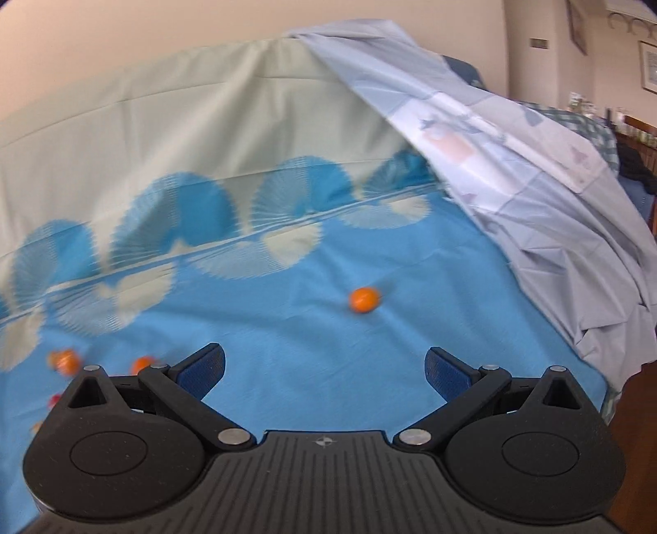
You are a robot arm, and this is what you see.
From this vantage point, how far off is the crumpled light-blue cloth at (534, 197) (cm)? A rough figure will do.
48cm.
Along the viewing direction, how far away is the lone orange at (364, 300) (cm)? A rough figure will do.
41cm.
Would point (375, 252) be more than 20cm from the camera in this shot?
Yep.
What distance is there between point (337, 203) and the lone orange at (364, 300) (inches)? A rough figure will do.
14in.
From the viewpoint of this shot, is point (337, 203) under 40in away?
Yep.
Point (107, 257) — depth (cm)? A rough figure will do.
43cm.
